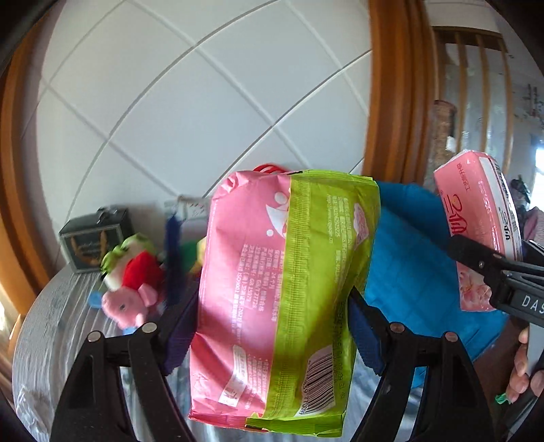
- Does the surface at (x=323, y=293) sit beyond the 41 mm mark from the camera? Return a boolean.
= true
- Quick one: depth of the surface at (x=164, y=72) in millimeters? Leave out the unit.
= 486
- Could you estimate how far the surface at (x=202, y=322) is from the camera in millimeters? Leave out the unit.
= 85
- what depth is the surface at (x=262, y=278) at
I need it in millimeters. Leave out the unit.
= 82
